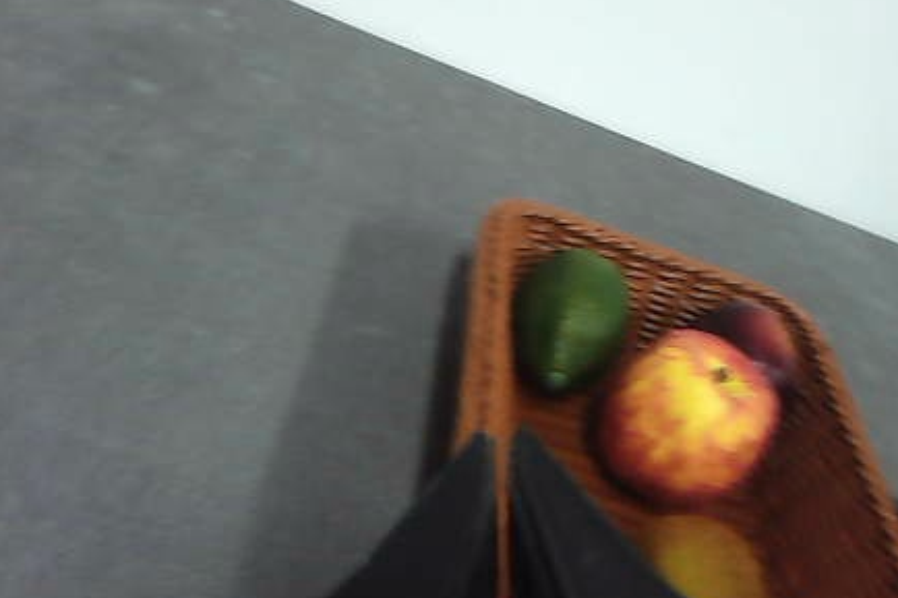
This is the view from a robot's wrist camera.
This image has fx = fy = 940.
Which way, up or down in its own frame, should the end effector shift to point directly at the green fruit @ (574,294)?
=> Move the gripper down.
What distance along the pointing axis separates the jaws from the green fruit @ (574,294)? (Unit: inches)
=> 11.3 in forward.
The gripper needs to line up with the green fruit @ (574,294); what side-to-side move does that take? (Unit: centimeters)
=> Should be 3.1 cm right.
